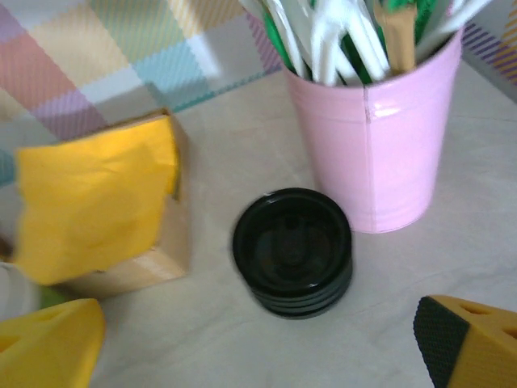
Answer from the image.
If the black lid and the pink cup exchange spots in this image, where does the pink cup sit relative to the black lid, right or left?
left
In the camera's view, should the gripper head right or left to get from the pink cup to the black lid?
left
